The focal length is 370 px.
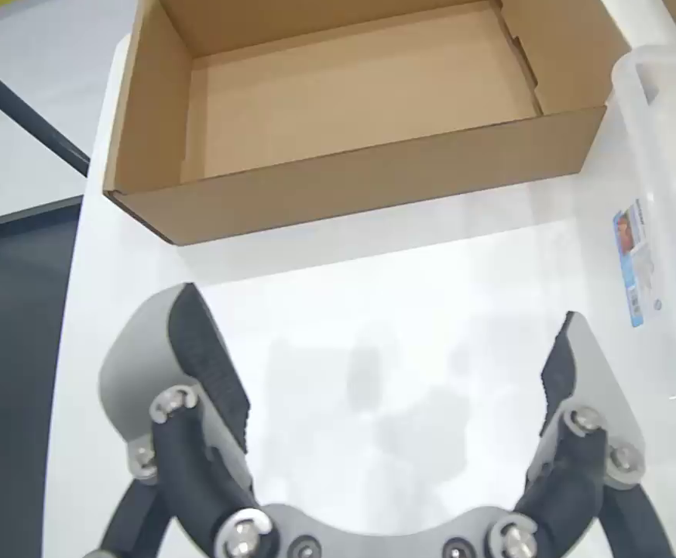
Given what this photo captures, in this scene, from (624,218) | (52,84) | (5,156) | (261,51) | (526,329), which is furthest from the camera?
(52,84)

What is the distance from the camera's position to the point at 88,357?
0.259 metres

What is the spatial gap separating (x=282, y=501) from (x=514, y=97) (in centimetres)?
32.6

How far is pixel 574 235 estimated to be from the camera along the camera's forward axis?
23.4 centimetres

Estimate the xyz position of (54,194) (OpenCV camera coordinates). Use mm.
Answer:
(-699, -207, 942)

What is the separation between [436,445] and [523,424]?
51 millimetres

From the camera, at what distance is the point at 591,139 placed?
21.4 cm

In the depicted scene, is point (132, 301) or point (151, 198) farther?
point (132, 301)

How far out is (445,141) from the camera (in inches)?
8.16

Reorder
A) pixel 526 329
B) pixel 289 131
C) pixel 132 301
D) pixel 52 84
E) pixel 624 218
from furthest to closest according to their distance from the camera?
pixel 52 84, pixel 289 131, pixel 132 301, pixel 526 329, pixel 624 218

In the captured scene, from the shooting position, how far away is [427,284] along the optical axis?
23.8 cm

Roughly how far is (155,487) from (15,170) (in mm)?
1271

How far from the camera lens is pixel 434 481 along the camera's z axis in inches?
7.74

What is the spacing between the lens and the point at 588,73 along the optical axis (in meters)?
0.227

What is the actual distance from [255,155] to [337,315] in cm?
14.7

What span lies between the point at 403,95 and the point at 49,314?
19.82 inches

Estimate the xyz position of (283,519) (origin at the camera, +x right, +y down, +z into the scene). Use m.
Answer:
(-0.010, 0.043, 0.063)

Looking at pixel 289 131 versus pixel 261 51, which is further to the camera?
pixel 261 51

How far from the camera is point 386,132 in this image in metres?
0.287

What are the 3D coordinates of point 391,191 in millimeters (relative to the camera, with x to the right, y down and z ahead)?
(35, -57, 244)

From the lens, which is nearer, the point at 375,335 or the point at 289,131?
the point at 375,335

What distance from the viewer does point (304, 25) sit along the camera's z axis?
1.106 ft

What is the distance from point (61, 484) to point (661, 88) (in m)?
0.415
